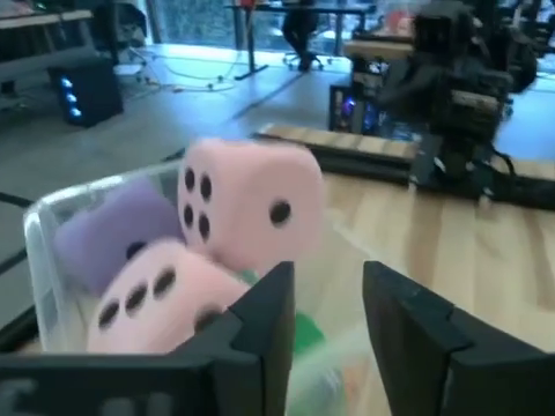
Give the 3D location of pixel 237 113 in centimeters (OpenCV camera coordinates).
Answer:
(-34.9, -83.8, 336.7)

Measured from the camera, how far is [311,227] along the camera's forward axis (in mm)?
254

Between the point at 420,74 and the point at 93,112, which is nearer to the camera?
the point at 420,74

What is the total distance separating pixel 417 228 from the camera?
1.661ft

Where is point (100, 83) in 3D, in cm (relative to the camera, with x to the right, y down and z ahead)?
(-151.1, -106.2, 328.1)

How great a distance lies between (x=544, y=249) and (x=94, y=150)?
2944 mm

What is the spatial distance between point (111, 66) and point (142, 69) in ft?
3.326

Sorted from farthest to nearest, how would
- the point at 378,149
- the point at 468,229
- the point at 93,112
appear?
the point at 93,112
the point at 378,149
the point at 468,229

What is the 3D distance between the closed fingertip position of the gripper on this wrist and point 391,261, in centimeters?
36.8

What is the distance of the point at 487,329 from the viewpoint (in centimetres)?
6.4

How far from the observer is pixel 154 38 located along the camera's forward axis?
5.218 m

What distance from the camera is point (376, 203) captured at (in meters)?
0.563

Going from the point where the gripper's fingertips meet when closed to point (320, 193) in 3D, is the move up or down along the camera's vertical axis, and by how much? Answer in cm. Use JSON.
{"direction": "up", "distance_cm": 3.0}

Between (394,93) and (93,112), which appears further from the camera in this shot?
(93,112)

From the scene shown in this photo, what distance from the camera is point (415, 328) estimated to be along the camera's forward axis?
69 millimetres

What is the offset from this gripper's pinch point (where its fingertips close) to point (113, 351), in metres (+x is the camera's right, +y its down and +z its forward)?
(-0.098, 0.052, 0.083)

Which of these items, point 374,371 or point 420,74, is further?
point 420,74

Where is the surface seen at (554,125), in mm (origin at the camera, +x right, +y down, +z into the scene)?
(2244, -671, 2891)

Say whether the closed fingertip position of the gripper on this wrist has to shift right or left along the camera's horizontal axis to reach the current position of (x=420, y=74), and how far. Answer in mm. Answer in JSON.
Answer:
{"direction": "right", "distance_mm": 131}

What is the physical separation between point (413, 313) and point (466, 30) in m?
0.407

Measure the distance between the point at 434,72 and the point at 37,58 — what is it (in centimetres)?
351.3

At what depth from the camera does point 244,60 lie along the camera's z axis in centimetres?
464.8

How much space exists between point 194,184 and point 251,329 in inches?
7.58

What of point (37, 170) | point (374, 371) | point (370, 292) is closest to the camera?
point (370, 292)

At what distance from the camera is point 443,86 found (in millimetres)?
370

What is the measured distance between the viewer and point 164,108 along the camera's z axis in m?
3.589

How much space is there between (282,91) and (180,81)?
45.58 inches
